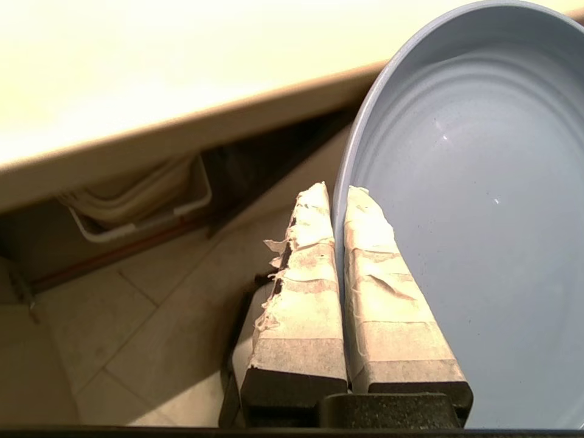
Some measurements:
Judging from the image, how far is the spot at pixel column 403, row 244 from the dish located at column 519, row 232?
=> 6.1 centimeters.
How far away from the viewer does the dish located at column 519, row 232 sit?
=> 16.8 centimeters.
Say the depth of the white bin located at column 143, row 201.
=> 69.8 centimeters.
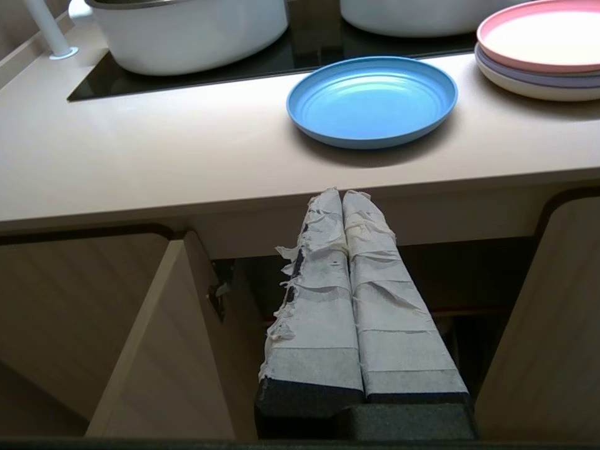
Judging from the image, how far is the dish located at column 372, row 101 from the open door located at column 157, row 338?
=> 36.6 centimeters.
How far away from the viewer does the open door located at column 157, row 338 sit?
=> 38.0 centimeters.
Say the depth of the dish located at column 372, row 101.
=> 50.5 centimeters.
